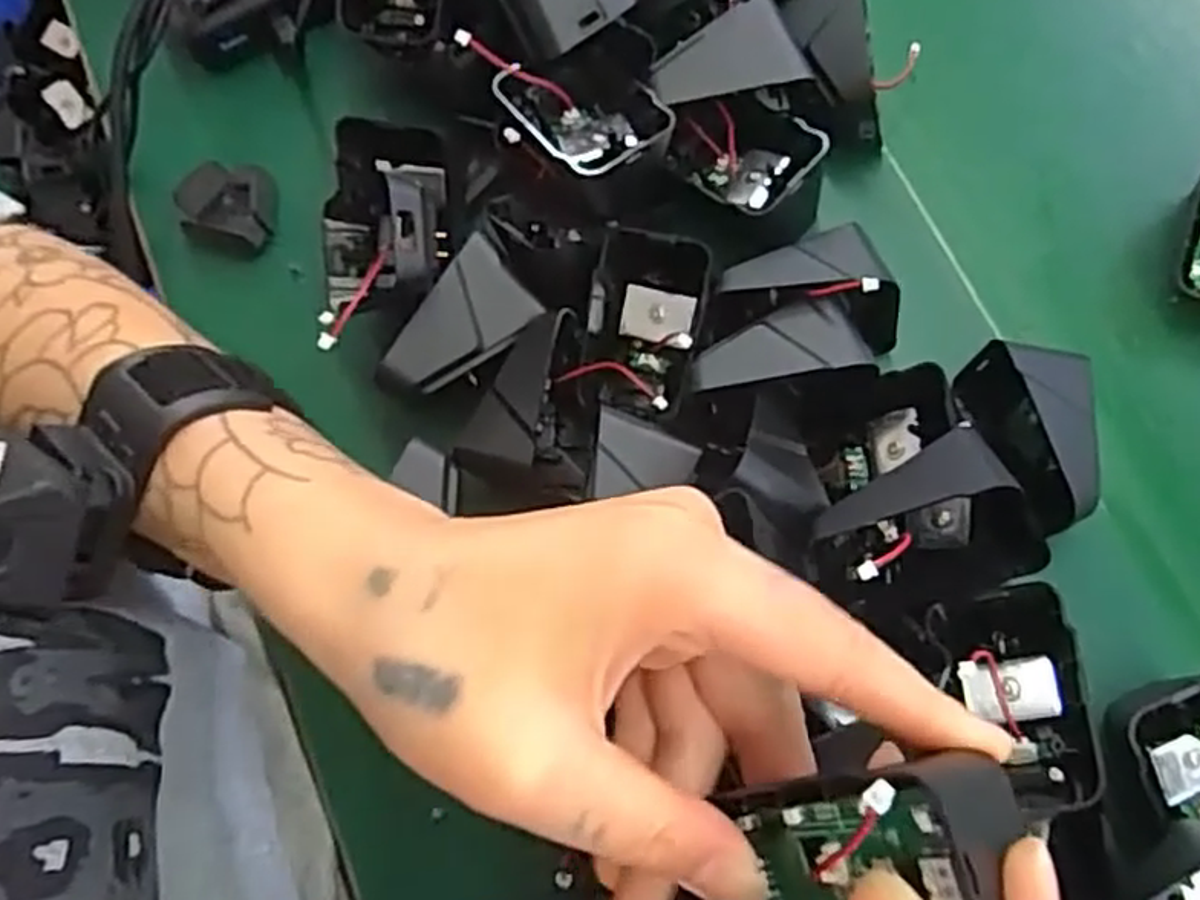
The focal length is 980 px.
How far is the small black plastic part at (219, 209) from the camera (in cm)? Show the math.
Edges: (174, 203), (278, 203)
Actual span ≈ 4.3 cm
Apparent span = 278 − 174 = 104 px
Distance from the camera = focal length × actual span / apparent span = 980 × 4.3 / 104 = 40.5 cm
